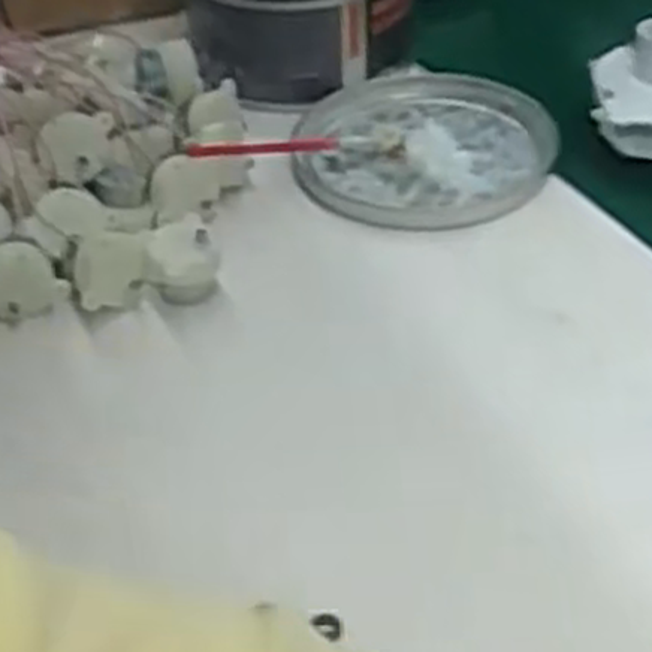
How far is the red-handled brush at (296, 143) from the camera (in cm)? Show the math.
Edges: (185, 148), (403, 142)
Real size across the view ≈ 11.0 cm
Size in pixels = √((403 − 185)² + (148 − 142)²) = 218 px
Focal length ≈ 1170 px
Depth = focal length × real size ÷ size in pixels = 1170 × 11.0 ÷ 218 = 59.0 cm
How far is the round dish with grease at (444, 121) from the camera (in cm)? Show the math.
Edges: (292, 154), (558, 154)
Real size across the view ≈ 14.0 cm
Size in pixels = 558 − 292 = 266 px
Depth = focal length × real size ÷ size in pixels = 1170 × 14.0 ÷ 266 = 61.6 cm
